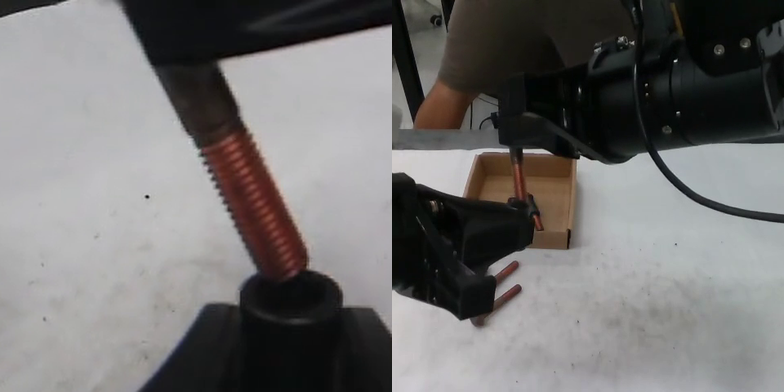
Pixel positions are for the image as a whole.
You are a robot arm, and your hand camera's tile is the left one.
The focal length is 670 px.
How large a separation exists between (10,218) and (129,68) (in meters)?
0.19

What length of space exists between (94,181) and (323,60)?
11.68 inches

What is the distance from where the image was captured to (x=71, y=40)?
1.956 ft

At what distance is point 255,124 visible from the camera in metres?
0.57

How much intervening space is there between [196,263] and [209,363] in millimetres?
361

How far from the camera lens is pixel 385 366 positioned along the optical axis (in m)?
0.09

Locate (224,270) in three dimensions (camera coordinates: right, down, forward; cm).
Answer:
(1.9, 5.0, 45.5)

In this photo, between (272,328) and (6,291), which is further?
(6,291)

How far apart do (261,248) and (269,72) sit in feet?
1.76

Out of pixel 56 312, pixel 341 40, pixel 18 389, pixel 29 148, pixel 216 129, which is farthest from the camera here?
pixel 341 40

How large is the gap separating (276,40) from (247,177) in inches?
0.93

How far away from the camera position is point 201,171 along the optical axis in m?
0.52

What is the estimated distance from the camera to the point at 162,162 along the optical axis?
0.52 m

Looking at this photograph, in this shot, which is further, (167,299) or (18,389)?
(167,299)

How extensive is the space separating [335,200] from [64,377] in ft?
0.82

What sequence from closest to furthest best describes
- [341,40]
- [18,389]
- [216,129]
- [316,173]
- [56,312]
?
[216,129]
[18,389]
[56,312]
[316,173]
[341,40]

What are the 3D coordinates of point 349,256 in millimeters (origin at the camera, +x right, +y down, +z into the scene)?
(113, 45, 487)

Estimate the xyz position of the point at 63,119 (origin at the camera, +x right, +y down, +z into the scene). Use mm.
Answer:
(-99, -58, 523)

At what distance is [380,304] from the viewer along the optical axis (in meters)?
0.46

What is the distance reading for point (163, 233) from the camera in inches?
18.36

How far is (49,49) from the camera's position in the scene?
1.904 feet

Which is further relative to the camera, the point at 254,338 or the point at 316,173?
the point at 316,173

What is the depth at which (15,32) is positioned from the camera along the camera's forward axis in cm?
58.6
